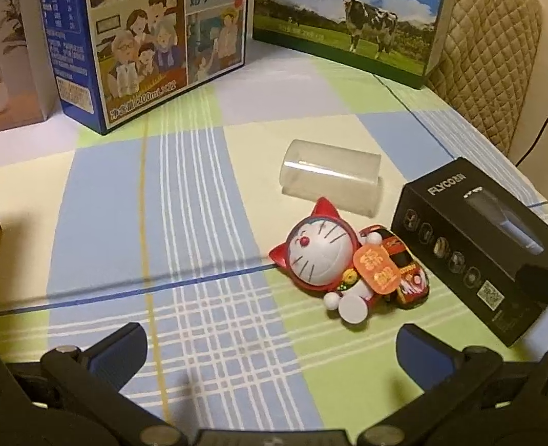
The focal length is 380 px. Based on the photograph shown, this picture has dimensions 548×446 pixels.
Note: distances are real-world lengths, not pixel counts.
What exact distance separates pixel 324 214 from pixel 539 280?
0.132 m

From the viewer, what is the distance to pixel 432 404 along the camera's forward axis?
0.221 feet

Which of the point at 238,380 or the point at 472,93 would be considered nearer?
the point at 238,380

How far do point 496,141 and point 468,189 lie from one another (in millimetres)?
695

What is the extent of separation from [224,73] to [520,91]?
71.2 centimetres

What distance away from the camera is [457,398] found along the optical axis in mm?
69

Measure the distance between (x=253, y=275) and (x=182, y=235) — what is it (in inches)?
2.34

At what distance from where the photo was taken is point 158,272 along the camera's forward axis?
0.777ft

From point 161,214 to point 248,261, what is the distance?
7.7 centimetres

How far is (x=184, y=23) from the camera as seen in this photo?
1.157 ft

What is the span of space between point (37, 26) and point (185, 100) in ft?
0.614

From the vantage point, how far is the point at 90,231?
0.840 ft

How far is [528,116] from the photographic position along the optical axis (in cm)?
76.3

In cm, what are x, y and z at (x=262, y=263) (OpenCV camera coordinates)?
(-0.8, 2.6, 24.9)

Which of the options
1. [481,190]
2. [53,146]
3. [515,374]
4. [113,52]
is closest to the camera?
[515,374]

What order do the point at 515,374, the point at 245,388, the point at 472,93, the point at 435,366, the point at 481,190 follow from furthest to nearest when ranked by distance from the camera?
the point at 472,93
the point at 481,190
the point at 245,388
the point at 435,366
the point at 515,374

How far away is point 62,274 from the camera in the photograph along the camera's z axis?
0.228m

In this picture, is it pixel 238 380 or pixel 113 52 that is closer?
pixel 238 380

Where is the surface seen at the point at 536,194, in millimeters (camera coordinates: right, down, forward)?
(277, -32, 333)

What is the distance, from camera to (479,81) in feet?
2.254

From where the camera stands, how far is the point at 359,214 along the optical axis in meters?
0.288

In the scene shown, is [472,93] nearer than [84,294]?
No

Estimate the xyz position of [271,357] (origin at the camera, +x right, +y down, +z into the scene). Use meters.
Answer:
(-0.001, 0.074, 0.202)
